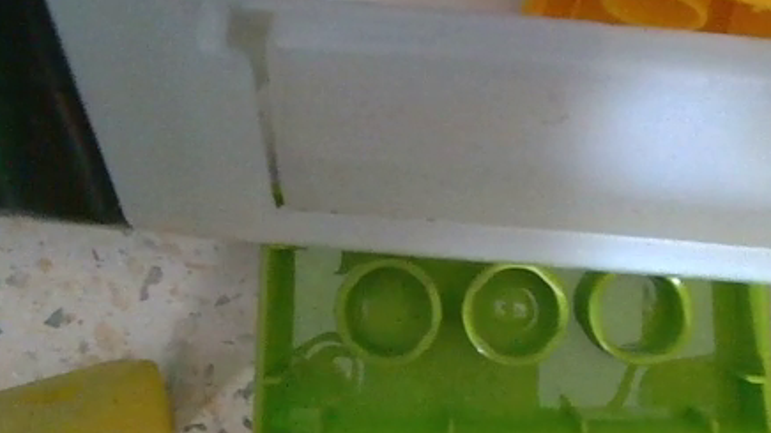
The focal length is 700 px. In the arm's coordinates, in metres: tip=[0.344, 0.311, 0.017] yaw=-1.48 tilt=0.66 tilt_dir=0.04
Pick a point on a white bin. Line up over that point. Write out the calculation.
White bin: at (607, 133)
Spot straight below the gripper: (478, 396)
Error right in the picture ~ 0.011 m
Error up in the picture ~ 0.028 m
Picture right, in the arm's axes = (cos(yaw), sin(yaw)) = (cos(-1.48), sin(-1.48)) = (0.091, -0.996)
Picture up, in the arm's axes = (-sin(yaw), cos(yaw)) = (0.996, 0.091)
Move = error right * picture right + error up * picture up = 0.011 * (0.091, -0.996) + 0.028 * (0.996, 0.091) = (0.029, -0.008) m
New position = tip + move = (0.344, 0.311) + (0.029, -0.008) = (0.373, 0.303) m
Distance to move = sqrt(0.029**2 + (-0.008)**2) = 0.030 m
Already lined up (within 0.02 m)? 0.030 >= 0.02, so no
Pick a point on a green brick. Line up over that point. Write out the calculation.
Green brick: at (510, 354)
Spot straight below the gripper: (478, 396)
Error right in the picture ~ 0.004 m
Error up in the picture ~ 0.007 m
Picture right, in the arm's axes = (cos(yaw), sin(yaw)) = (cos(-1.48), sin(-1.48)) = (0.091, -0.996)
Picture up, in the arm's axes = (-sin(yaw), cos(yaw)) = (0.996, 0.091)
Move = error right * picture right + error up * picture up = 0.004 * (0.091, -0.996) + 0.007 * (0.996, 0.091) = (0.007, -0.003) m
New position = tip + move = (0.344, 0.311) + (0.007, -0.003) = (0.351, 0.308) m
Distance to move = sqrt(0.007**2 + (-0.003)**2) = 0.008 m
Already lined up (within 0.02 m)? 0.008 < 0.02, so yes
